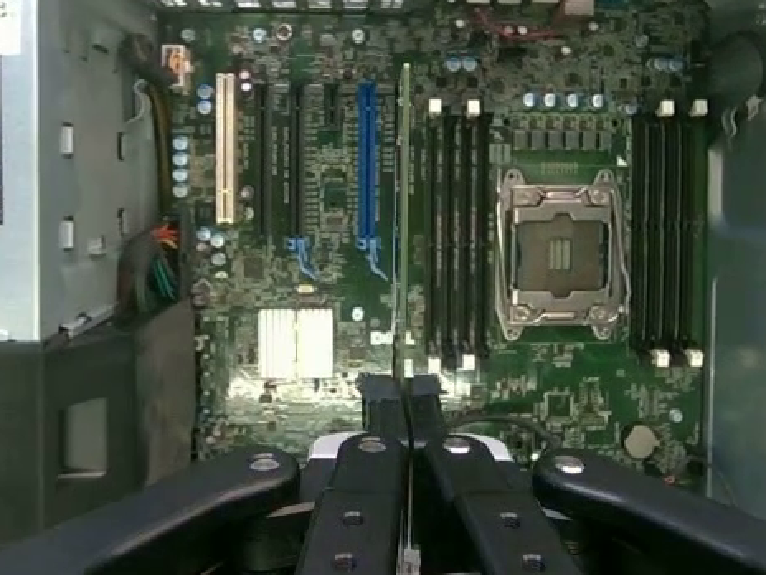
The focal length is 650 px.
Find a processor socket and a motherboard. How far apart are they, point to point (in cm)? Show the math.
Processor socket: at (560, 233), depth ≈ 38.9 cm
Motherboard: at (416, 192), depth ≈ 38.9 cm
Offset across the image ≈ 8.9 cm
Depth offset = 38.9 - 38.9 = 0.0 cm
Total distance = √(offset across the image² + depth offset²) = √(8.9² + 0.0²) = 8.9 cm
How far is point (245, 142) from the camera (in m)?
0.385
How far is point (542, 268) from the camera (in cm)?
39.0
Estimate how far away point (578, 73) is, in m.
0.391
